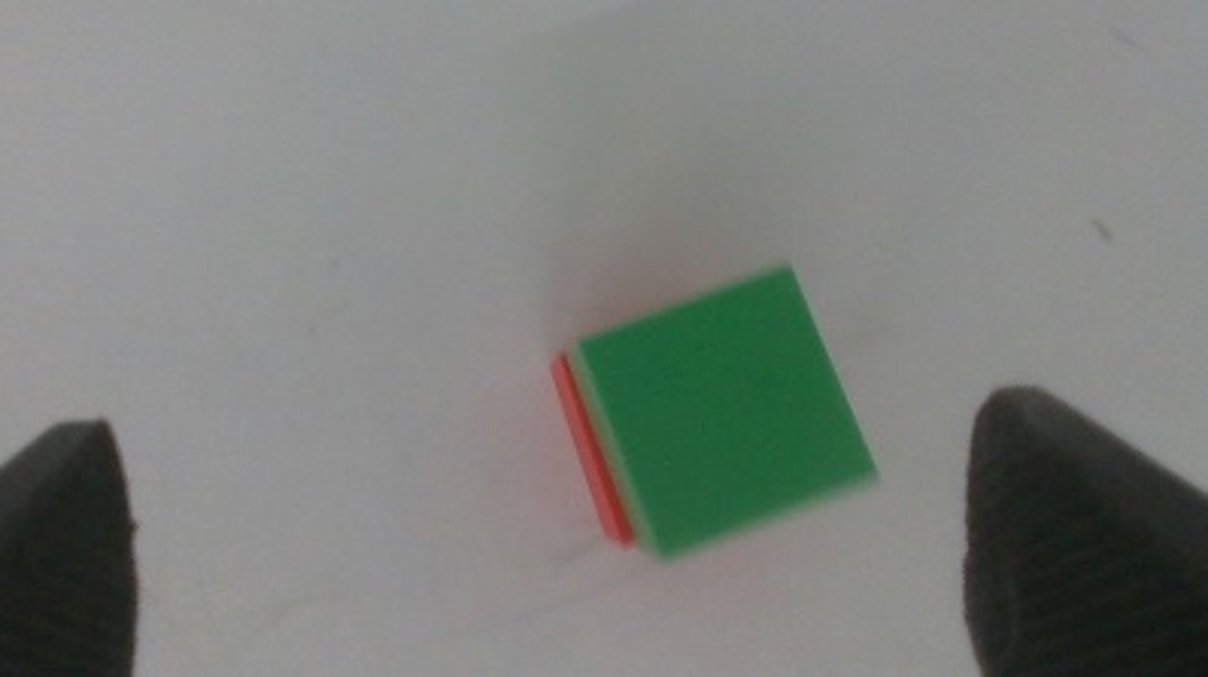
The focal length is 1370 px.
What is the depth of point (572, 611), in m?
0.369
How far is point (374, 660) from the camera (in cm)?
36.6
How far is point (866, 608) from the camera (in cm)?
37.1
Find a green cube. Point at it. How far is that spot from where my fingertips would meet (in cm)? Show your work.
Where the fingertips would meet: at (564, 519), depth ≈ 11.9 cm
Green cube: at (720, 411), depth ≈ 27.3 cm
Forward = object depth − fingertip depth = 27.3 − 11.9 = 15.4 cm
Right of the fingertips ≈ 3.6 cm
Down from the fingertips ≈ 1.9 cm
Total distance = √(forward² + right² + down²) = √(15.4² + 3.6² + 1.9²) = 15.9 cm
